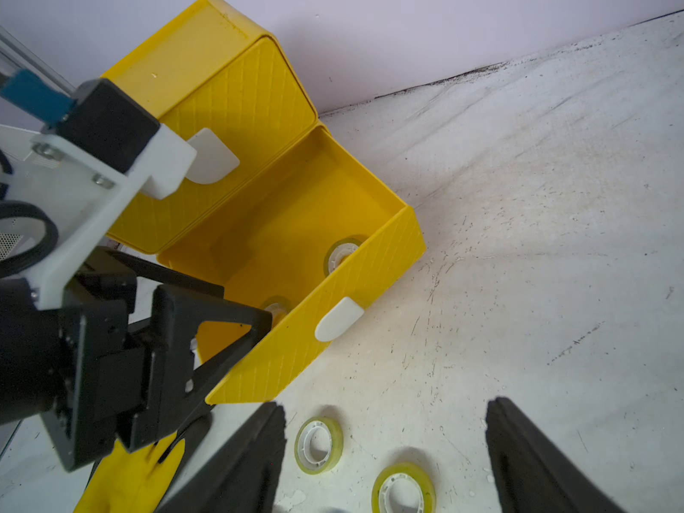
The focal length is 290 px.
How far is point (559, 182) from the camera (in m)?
0.32
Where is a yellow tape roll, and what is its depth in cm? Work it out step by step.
Position in the image: (314, 464)
Endpoints: (294, 445), (343, 445)
Apparent size = 343 - 294 = 49 px
True size ≈ 4.7 cm
Distance from the camera = focal length * true size / apparent size = 290 * 4.7 / 49 = 27.8 cm
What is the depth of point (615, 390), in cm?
22.5
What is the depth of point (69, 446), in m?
0.12
